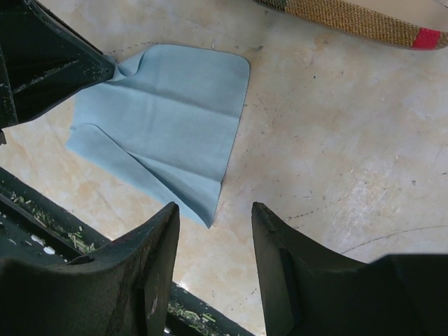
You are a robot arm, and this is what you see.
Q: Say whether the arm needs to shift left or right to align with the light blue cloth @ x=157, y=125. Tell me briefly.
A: It's left for the light blue cloth.
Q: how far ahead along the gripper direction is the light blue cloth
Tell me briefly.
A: Something like 7.8 cm.
